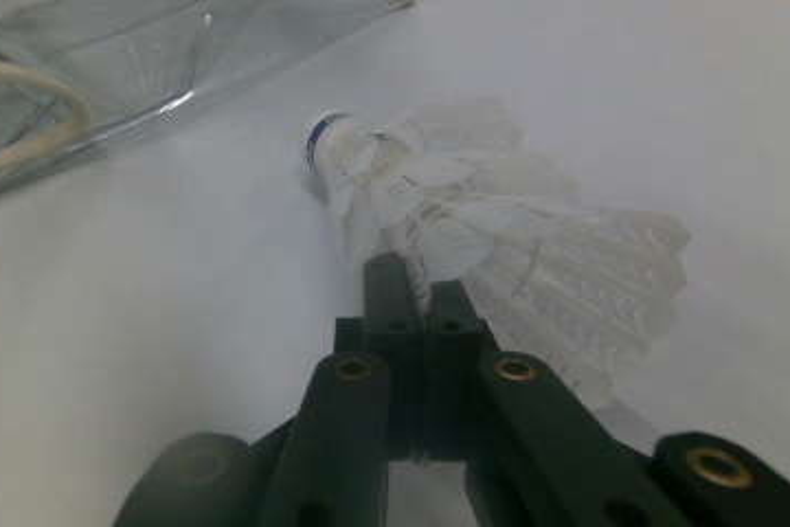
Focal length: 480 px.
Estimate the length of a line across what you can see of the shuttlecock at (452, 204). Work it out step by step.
True span: about 13.1 cm
Opposite edges: (306, 125), (673, 324)
Apparent span = sqrt((673 - 306)^2 + (324 - 125)^2) = 417 px
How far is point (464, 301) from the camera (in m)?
0.09
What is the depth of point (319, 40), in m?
0.25
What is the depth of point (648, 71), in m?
0.20
